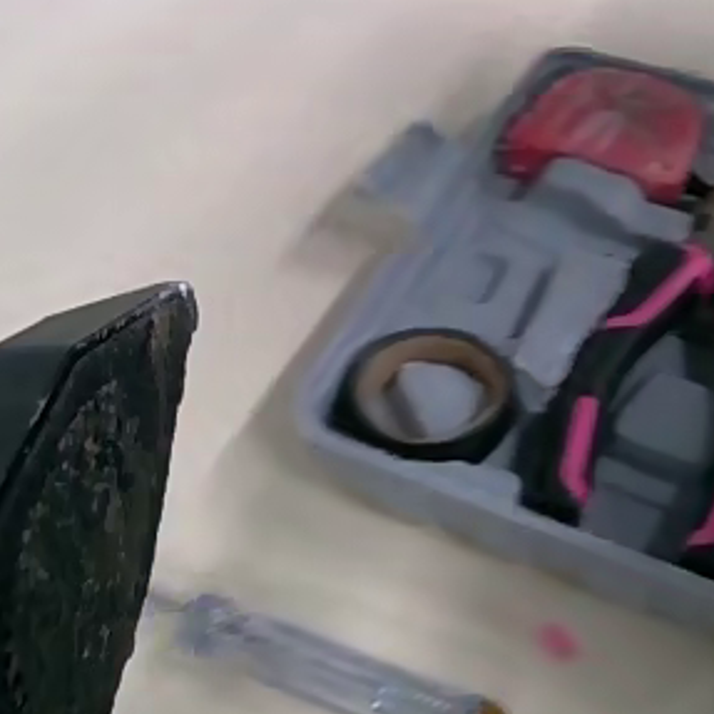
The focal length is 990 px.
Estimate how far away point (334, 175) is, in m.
0.31
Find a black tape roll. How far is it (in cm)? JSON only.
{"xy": [364, 406], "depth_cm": 22.4}
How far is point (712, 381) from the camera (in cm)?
24.0
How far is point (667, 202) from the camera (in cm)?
29.3
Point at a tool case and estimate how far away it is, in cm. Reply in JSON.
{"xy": [508, 262], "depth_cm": 26.3}
